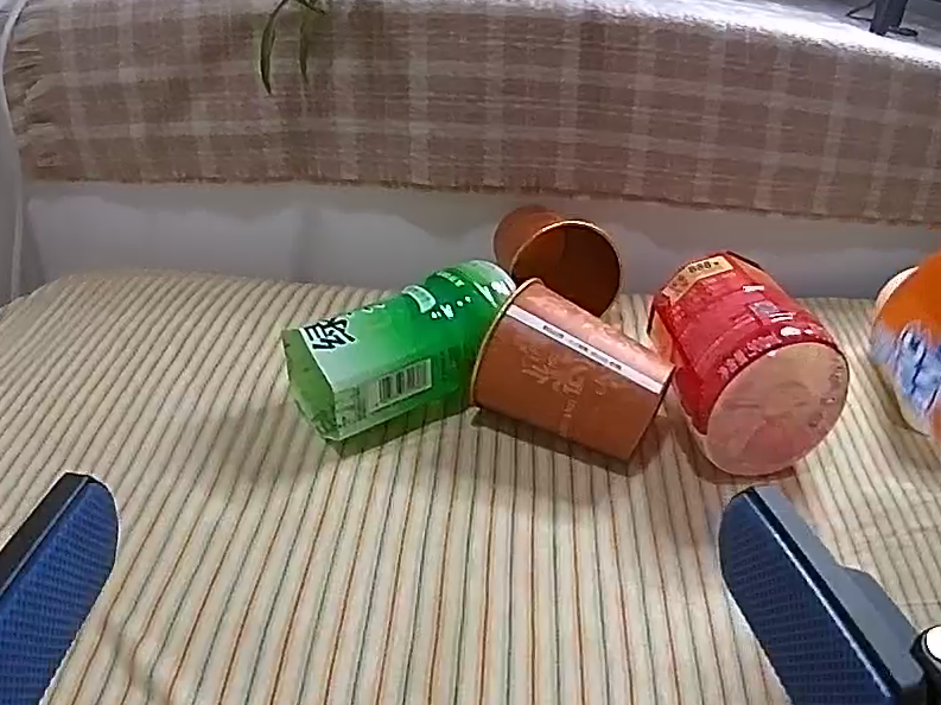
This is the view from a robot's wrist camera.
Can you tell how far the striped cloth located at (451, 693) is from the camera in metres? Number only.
0.230
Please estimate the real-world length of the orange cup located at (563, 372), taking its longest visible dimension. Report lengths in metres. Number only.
0.085
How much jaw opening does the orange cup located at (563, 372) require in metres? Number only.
0.057
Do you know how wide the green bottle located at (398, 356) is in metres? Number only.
0.056
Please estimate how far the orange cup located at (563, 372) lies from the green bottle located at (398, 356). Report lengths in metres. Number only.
0.075
